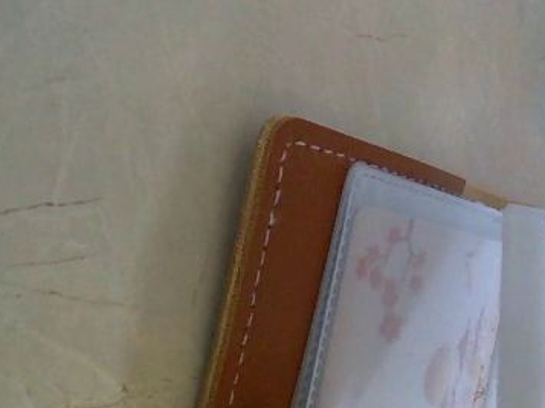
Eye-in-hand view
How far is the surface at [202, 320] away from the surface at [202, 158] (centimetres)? It comes to 2 centimetres.
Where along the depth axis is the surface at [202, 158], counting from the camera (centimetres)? I'd say 8 centimetres.
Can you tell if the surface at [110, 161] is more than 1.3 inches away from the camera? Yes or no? yes
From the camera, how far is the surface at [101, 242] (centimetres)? Somewhere near 7 centimetres.
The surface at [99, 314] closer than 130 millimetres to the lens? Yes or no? yes
